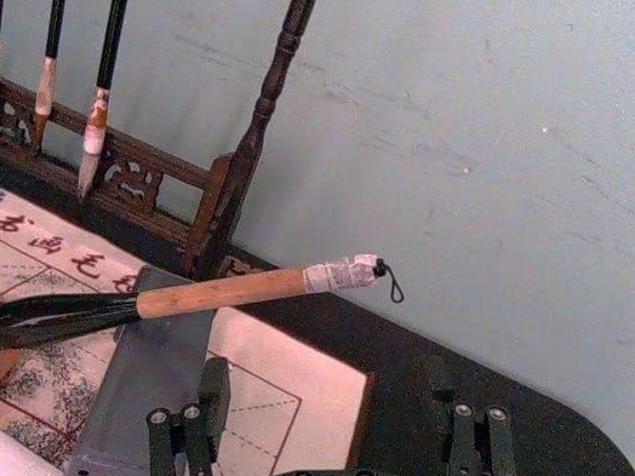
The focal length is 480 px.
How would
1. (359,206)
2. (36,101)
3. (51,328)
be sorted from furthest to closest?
(359,206)
(36,101)
(51,328)

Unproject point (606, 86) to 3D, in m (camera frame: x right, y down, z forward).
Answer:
(0.207, -0.109, 0.341)

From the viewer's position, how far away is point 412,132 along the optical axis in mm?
386

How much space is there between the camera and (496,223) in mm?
399

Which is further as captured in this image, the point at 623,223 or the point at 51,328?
the point at 623,223

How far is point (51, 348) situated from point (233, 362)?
0.370 ft

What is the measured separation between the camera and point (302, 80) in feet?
1.283

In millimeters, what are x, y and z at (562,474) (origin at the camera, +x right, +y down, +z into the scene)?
(183, 176, 365)

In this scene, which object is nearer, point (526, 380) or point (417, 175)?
point (417, 175)

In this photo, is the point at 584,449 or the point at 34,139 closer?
the point at 34,139

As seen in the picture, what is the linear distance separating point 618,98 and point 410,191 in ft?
0.536

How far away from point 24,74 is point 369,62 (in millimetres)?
344

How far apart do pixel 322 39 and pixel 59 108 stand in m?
0.202

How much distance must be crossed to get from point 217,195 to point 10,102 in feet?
0.530

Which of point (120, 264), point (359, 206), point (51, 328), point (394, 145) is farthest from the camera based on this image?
point (359, 206)

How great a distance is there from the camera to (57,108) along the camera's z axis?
313 mm

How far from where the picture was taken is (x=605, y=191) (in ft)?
1.213

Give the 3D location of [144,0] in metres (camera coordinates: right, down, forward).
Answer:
(-0.149, -0.205, 0.398)

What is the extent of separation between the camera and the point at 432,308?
0.442 meters

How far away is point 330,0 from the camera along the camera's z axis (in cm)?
36.2

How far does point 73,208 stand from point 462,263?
0.341m

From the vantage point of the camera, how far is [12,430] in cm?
23.4

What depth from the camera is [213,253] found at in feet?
1.057
